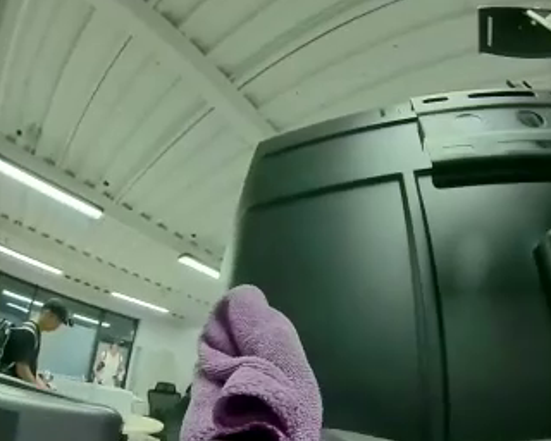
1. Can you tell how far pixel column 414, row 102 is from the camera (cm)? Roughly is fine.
Approximately 28 cm.
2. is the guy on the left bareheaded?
No, he's wearing a dark cap.
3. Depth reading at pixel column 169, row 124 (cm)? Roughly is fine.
It's 205 cm away.
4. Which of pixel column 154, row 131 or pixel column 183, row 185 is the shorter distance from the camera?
The closer one is pixel column 154, row 131.
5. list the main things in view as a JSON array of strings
["purple cloth", "large dark panelled object", "person in a cap", "person in the background", "ceiling lights", "office chair", "windows"]
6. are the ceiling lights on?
Yes, they're lit
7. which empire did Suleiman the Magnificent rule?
He ruled the Ottoman Empire.
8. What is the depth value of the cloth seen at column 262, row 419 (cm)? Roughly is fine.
It's 7 cm away.
